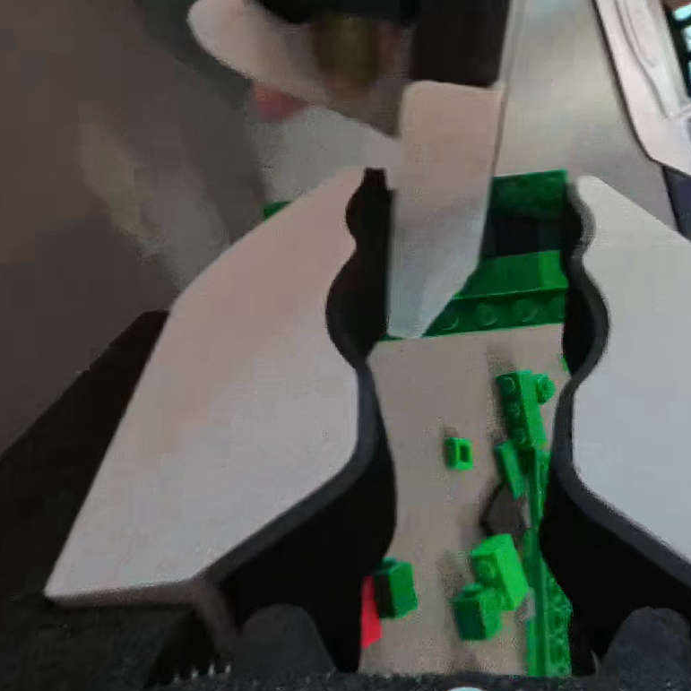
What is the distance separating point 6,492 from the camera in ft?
0.261

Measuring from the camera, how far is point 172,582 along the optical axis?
2.75 inches

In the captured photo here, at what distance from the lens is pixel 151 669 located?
0.212 ft

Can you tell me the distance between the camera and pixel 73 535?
0.245 ft

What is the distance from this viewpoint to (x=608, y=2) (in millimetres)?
464
